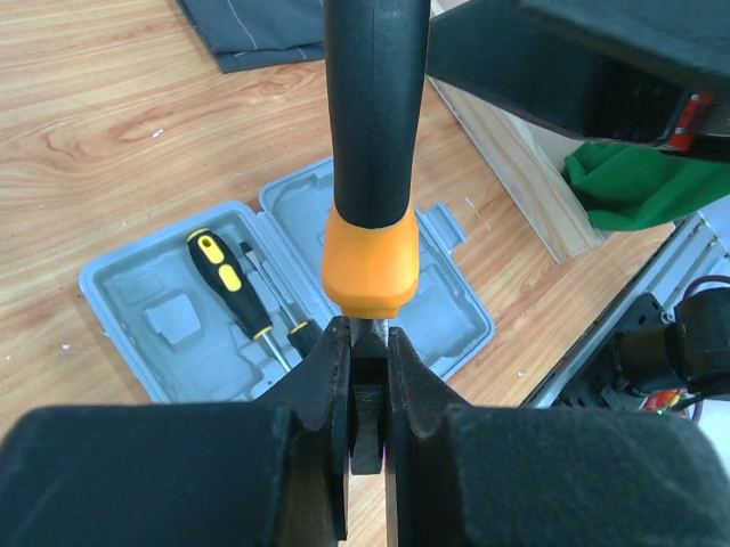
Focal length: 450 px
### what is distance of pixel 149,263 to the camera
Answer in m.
0.301 m

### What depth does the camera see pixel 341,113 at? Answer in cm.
7.6 cm

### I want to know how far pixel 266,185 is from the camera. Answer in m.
0.337 m

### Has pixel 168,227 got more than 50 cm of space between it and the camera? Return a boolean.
false

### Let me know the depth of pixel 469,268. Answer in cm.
42.4 cm

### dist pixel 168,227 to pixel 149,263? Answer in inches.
1.1 in

